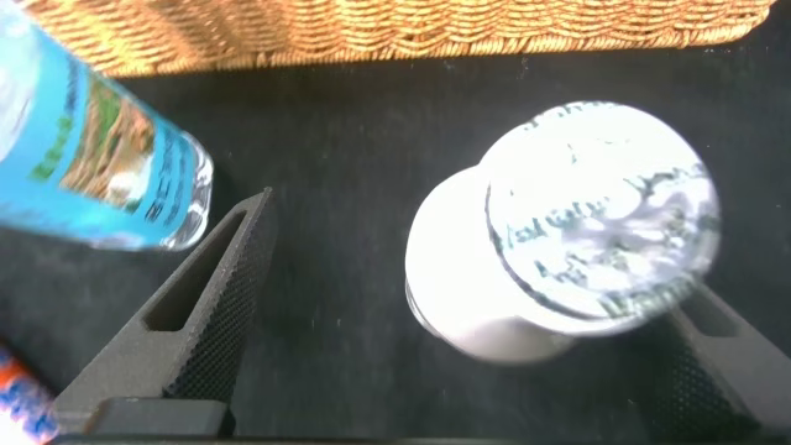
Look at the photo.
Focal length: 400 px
Of the two, the foil lid at [602, 205] and the bottle at [105, 172], which is closest to the camera? Answer in a sentence.
Answer:
Of the foil lid at [602, 205] and the bottle at [105, 172], nearest the camera position is the foil lid.
